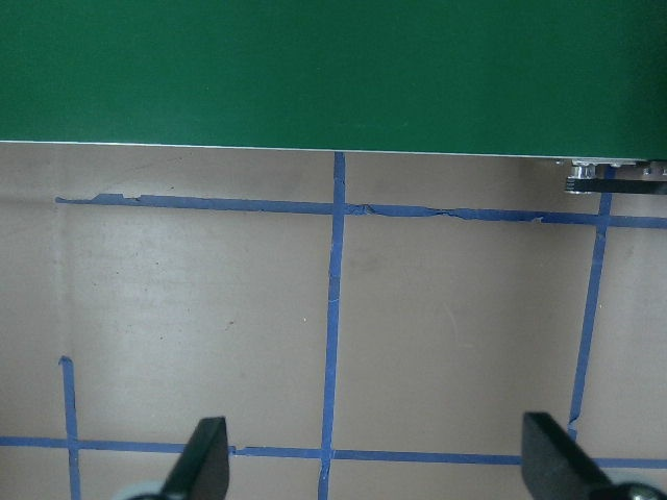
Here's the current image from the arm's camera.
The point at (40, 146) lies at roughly 16.5 in from the camera.
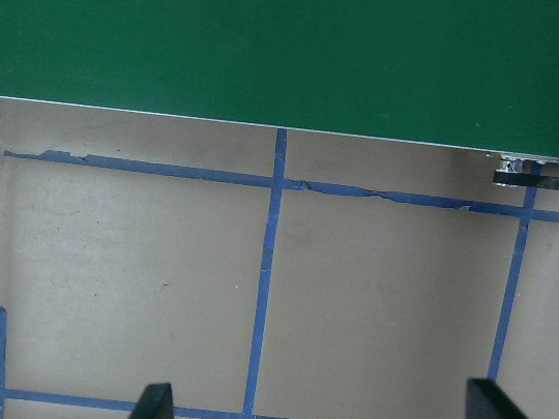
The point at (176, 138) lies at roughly 17.3 in from the camera.
